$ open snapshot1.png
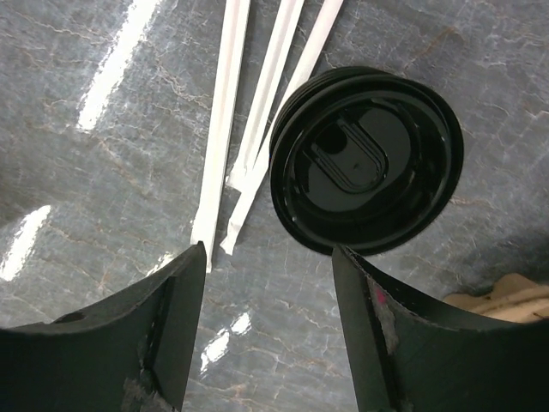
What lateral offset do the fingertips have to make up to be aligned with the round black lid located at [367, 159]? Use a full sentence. Taken left-right from the claw, the round black lid located at [367, 159] is located 0.051 m to the right.
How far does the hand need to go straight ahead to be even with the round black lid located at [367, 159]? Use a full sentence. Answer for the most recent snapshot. The approach-axis offset between the TCP and the round black lid located at [367, 159] is 0.049 m.
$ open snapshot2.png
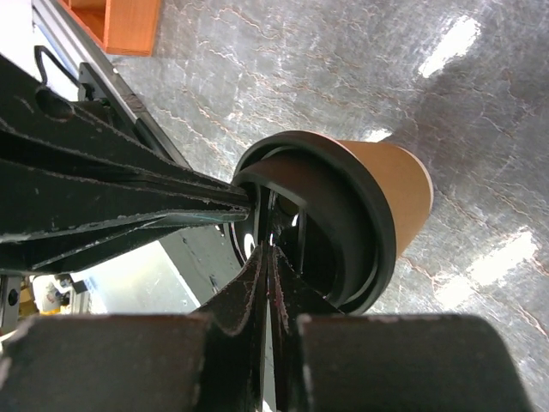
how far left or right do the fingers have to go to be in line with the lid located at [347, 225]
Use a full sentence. Relative to the jaws, the side-to-side position of the lid located at [347, 225] is 0.029 m to the right.
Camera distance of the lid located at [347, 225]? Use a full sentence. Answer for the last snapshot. The camera is separated from the lid located at [347, 225] by 0.121 m.
